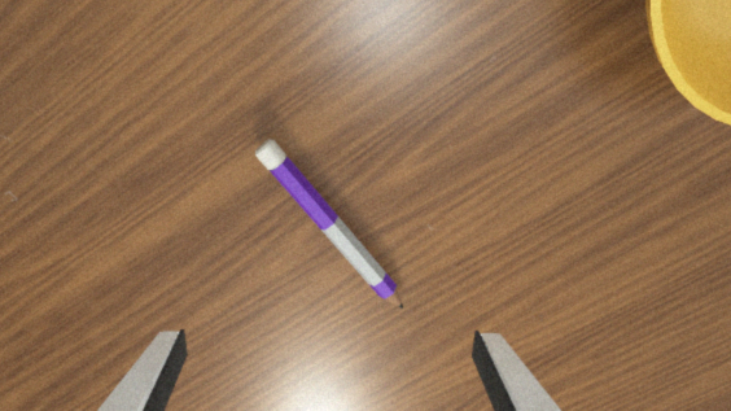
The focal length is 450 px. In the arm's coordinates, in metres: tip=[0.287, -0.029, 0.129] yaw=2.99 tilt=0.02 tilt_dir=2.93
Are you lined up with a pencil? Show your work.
Pencil: at (327, 219)
Going straight down, the gripper lands at: (325, 222)
Offset right in the image: about 0.001 m
Offset up in the image: about 0.001 m
Image right, in the arm's axes = (cos(yaw), sin(yaw)) = (cos(2.99), sin(2.99)) = (-0.989, 0.151)
Image up, in the arm's axes = (-sin(yaw), cos(yaw)) = (-0.151, -0.989)
Move = offset right * image right + offset up * image up = 0.001 * (-0.989, 0.151) + 0.001 * (-0.151, -0.989) = (-0.001, -0.001) m
New position = tip + move = (0.287, -0.029) + (-0.001, -0.001) = (0.286, -0.030) m
Length of the move = sqrt((-0.001)^2 + (-0.001)^2) = 0.001 m
Lined up (within 0.02 m)? 0.001 < 0.02, so yes
